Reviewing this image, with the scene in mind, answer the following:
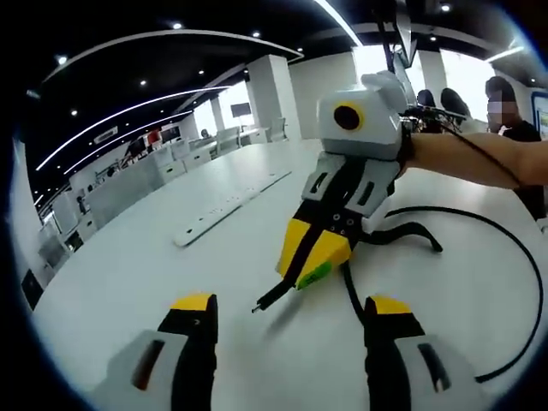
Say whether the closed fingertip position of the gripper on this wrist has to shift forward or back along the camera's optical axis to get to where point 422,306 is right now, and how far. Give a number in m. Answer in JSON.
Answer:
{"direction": "back", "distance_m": 0.028}

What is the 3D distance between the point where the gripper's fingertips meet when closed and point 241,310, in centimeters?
5.0

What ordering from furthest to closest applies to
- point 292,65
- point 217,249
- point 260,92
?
point 292,65
point 260,92
point 217,249

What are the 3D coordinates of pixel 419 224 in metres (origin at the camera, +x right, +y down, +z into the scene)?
(0.127, 0.013, 0.142)

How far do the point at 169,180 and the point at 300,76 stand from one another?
15.037 feet

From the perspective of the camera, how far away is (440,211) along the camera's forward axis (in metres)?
0.185

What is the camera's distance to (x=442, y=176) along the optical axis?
0.266 metres

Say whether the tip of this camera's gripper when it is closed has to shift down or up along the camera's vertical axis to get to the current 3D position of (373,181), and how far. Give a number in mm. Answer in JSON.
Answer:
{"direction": "up", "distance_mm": 74}

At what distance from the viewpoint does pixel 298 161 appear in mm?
490

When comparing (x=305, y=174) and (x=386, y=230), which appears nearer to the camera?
(x=386, y=230)

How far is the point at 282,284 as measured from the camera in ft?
0.398

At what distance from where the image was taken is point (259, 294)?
0.146m

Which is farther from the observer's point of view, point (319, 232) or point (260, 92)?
point (260, 92)

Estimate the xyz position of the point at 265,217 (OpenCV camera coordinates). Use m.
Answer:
(-0.034, 0.009, 0.263)

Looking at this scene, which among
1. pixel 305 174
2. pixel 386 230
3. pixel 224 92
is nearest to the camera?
pixel 386 230

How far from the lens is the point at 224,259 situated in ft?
0.643

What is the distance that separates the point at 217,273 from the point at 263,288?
5.8 centimetres

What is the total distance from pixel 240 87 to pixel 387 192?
6651mm

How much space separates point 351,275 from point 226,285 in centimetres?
11.8

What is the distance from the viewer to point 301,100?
4569 millimetres

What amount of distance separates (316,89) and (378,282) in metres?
5.330

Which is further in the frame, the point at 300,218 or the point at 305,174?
the point at 305,174

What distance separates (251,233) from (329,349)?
0.171 metres

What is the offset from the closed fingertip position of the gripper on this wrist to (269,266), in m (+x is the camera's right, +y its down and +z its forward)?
(-0.016, 0.005, 0.051)

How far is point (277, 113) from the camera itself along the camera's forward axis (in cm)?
369.6

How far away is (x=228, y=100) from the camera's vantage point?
5.525m

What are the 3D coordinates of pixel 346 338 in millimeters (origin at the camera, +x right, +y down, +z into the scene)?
(40, 88, 97)
